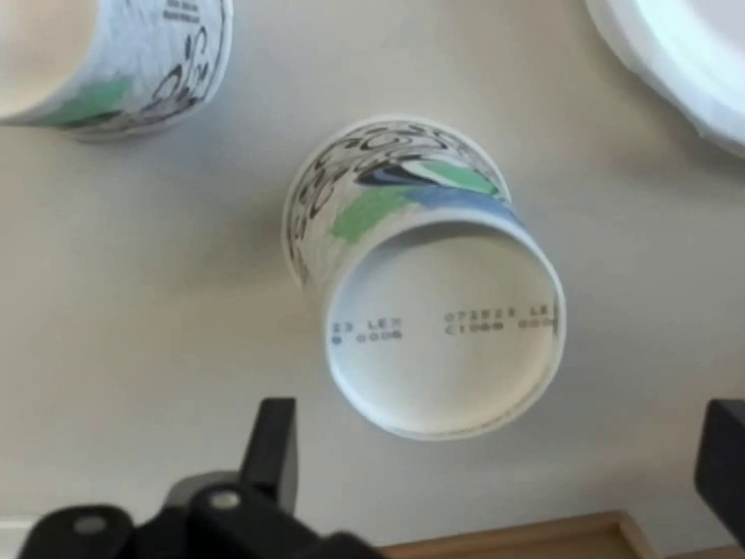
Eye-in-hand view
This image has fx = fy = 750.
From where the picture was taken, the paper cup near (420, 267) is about 6.6 in away.
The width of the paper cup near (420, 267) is 2.0 in.
